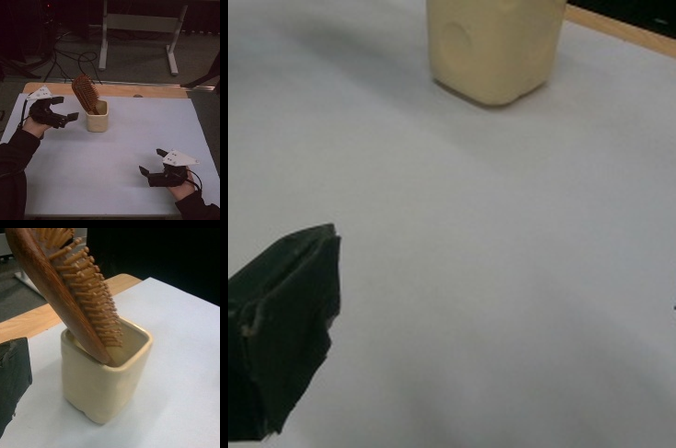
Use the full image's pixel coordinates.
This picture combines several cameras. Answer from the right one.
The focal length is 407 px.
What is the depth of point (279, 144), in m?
0.271
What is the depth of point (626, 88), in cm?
33.8
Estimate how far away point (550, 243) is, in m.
0.220
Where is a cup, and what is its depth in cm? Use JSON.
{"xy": [497, 45], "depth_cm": 26.8}
